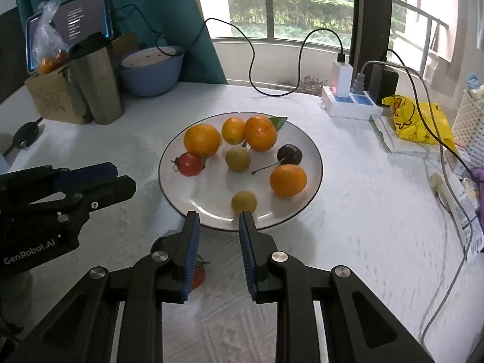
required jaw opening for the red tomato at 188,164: 1.0 inches
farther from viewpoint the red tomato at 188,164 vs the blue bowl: The blue bowl
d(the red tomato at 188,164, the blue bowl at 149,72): 9.3 inches
